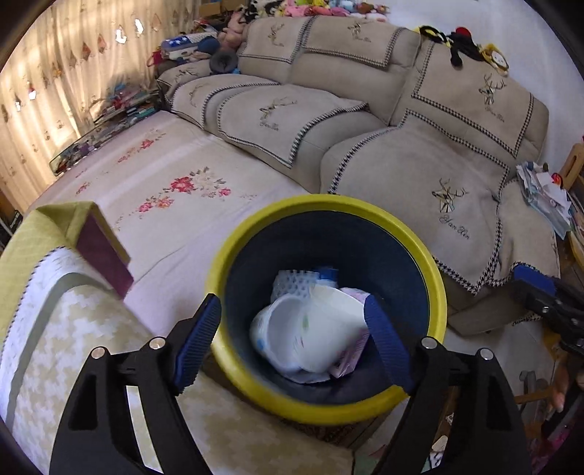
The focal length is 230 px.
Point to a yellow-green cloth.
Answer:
(54,227)

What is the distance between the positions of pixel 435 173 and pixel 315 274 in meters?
0.613

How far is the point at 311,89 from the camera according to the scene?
1.057m

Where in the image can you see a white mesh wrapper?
(292,283)

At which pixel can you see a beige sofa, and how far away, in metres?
[419,175], 0.605 metres

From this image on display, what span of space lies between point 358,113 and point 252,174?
1.874ft

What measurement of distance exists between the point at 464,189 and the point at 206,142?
1323 mm

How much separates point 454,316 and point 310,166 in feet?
2.613

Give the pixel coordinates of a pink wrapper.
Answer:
(350, 358)

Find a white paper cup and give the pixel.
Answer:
(310, 329)

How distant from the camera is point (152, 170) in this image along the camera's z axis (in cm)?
104.3

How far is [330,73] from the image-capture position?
1.000 meters

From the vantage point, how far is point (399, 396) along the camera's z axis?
13.1 cm

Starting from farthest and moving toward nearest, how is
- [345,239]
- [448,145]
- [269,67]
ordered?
[269,67] → [448,145] → [345,239]

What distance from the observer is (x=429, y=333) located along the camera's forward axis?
0.555 ft

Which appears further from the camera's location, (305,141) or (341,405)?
(305,141)

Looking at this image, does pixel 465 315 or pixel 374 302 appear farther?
pixel 465 315

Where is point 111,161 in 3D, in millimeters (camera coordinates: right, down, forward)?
(-1278, -568, 1151)

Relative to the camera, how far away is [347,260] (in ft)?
0.961

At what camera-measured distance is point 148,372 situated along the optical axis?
5.4 cm

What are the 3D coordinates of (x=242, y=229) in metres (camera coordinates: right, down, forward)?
(-0.047, -0.012, 0.222)

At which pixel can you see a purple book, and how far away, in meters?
[106,255], 0.332 meters

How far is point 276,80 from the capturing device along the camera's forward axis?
126.7 cm
